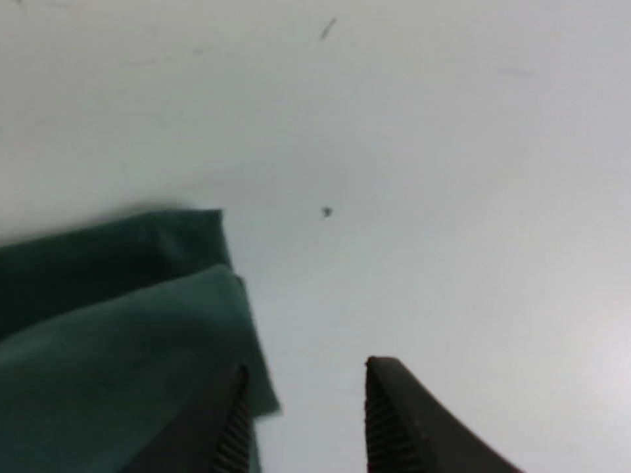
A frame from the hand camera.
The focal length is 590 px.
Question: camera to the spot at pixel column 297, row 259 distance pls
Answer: 6.9 in

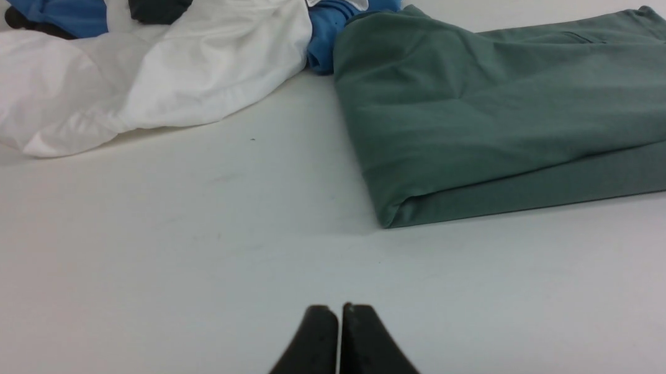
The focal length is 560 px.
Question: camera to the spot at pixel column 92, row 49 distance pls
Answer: 18.6 in

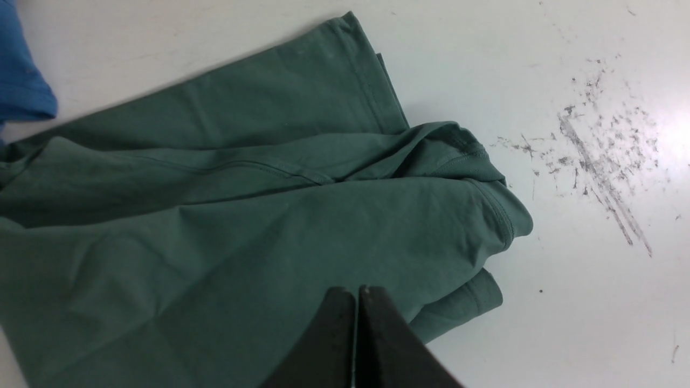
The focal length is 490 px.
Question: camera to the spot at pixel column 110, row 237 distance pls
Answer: 11.2 in

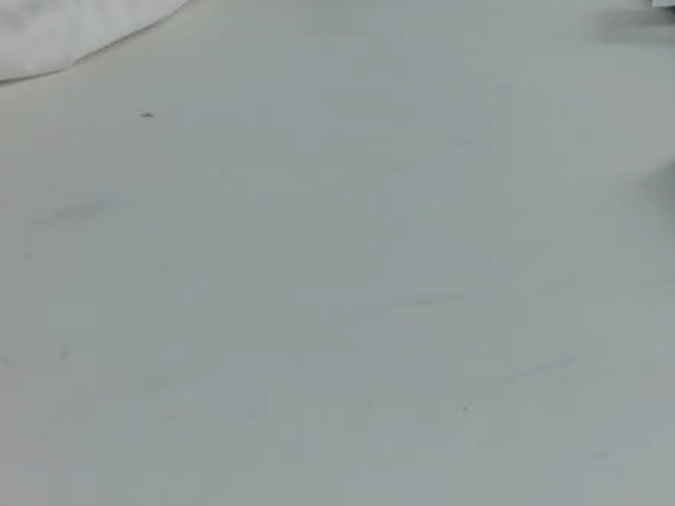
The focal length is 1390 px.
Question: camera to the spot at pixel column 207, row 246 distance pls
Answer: 14.5 in

